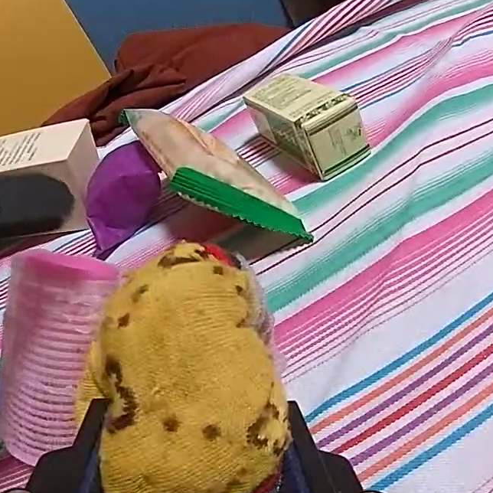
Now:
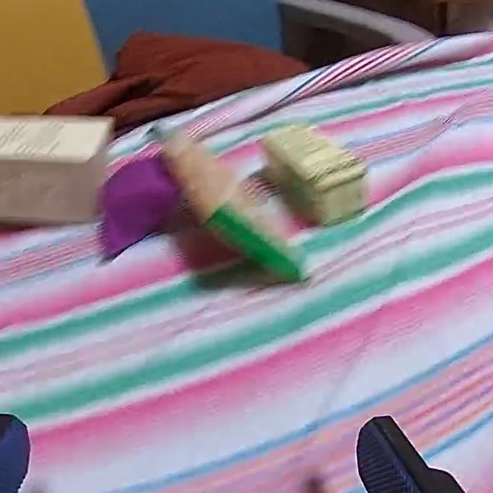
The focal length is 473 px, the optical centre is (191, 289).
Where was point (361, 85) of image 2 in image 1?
[355, 31]
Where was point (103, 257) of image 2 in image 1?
[97, 255]
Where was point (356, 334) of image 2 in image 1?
[371, 286]
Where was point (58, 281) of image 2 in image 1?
hidden
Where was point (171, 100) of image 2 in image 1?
[162, 89]
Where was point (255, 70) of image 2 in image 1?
[253, 46]
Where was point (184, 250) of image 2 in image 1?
[178, 232]
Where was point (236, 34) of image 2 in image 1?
[237, 20]
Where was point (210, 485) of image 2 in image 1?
hidden
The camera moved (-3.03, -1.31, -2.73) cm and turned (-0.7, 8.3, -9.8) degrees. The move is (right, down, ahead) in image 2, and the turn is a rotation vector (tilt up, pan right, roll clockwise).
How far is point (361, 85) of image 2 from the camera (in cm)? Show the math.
Match in image 1: (355, 31)
Lens distortion: too large to triangulate
Depth by eye: about 37.1 cm
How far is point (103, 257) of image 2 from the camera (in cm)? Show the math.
Match in image 1: (97, 255)
Lens distortion: small
Without the rotation = (97, 255) rotated by (0.7, -8.3, 9.8) degrees = (31, 226)
Parallax in x = 31 - 103 = -72 px
Pixels from centre = 31 - 191 = -160 px
Depth = (focal length * move right - pixels from centre * move ahead) / parallax = (473 * (-3.03) - (-160) * (-2.73)) / (-72) = (-1433.19 - 436.8) / (-72) = -1869.99 / (-72) = 26.0 cm
